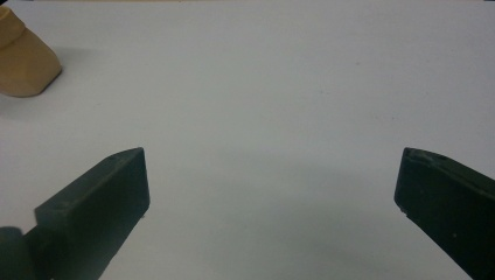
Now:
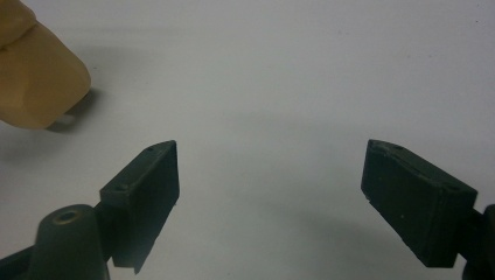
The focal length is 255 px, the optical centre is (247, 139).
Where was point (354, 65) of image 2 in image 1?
[334, 121]
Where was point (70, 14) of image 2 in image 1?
[75, 49]
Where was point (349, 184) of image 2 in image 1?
[329, 225]
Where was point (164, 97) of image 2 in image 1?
[166, 136]
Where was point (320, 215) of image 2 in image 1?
[305, 251]
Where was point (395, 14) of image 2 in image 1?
[367, 79]
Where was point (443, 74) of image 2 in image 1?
[404, 133]
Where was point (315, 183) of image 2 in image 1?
[301, 223]
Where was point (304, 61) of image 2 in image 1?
[292, 113]
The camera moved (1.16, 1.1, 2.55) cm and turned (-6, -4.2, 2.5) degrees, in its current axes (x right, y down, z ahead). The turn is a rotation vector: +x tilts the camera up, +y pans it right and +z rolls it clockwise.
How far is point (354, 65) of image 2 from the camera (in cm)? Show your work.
In image 1: (334, 121)
Lens distortion: small
With the camera's turn undone = (334, 121) rotated by (6, 4.2, -2.5) degrees = (355, 89)
Parallax in y = 89 − 65 = 24 px
Pixels from centre = 89 − 139 = -50 px
Depth = (focal length × move down − pixels from centre × move ahead) ÷ parallax = (255 × 1.1 − (-50) × 2.55) ÷ 24 = (280.5 − (-127.5)) ÷ 24 = 408 ÷ 24 = 17.0 cm
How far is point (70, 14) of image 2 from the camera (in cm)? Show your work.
In image 1: (75, 49)
Lens distortion: small
With the camera's turn undone = (75, 49) rotated by (6, 4.2, -2.5) degrees = (90, 30)
Parallax in x = 90 − 70 = 20 px
Pixels from centre = 90 − 247 = -157 px
Depth = (focal length × move right − pixels from centre × move ahead) ÷ parallax = (255 × 1.16 − (-157) × 2.55) ÷ 20 = (295.8 − (-400.35)) ÷ 20 = 696.15 ÷ 20 = 34.8 cm
